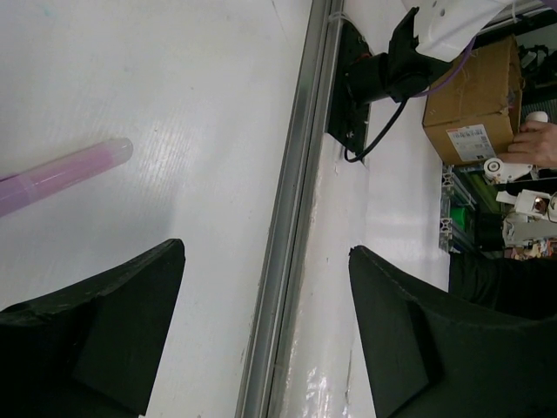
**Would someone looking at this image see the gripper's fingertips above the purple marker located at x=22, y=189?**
No.

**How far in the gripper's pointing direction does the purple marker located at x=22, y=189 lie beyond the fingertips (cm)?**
Around 6.0 cm forward.

